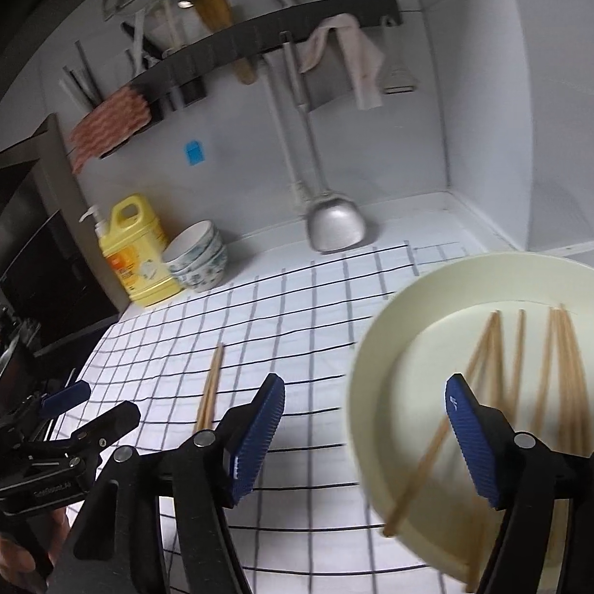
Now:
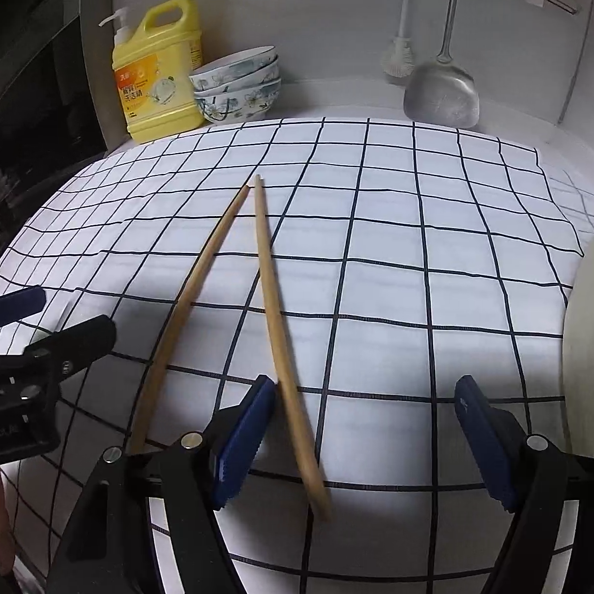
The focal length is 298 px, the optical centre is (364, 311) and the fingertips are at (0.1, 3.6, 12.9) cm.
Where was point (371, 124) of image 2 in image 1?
[286, 274]
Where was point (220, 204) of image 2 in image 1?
[208, 361]
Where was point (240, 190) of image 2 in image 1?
[217, 349]
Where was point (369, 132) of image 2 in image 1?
[285, 282]
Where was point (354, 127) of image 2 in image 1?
[276, 280]
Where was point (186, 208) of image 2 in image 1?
[189, 365]
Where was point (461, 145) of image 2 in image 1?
[346, 269]
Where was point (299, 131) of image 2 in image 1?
[243, 292]
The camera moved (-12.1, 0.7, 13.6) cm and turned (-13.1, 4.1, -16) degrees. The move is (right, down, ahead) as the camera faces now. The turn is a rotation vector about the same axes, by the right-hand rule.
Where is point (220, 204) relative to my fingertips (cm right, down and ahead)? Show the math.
Same point in image 1: (208, 361)
Lens distortion: too large to triangulate
Depth ≈ 19.8 cm
Right of the camera ≈ -11.0 cm
Down from the camera ≈ -8.2 cm
Offset = (right, down, depth) - fingertips = (-11.0, -8.2, 19.8) - (0.1, 3.6, 12.9) = (-11.1, -11.8, 6.9) cm
Between the fingers? no
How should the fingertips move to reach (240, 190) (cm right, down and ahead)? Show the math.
Same point in image 1: (217, 349)
Lens distortion: too large to triangulate
Depth ≈ 20.5 cm
Right of the camera ≈ -9.7 cm
Down from the camera ≈ -9.5 cm
Offset = (right, down, depth) - fingertips = (-9.7, -9.5, 20.5) - (0.1, 3.6, 12.9) = (-9.8, -13.1, 7.6) cm
Between the fingers? no
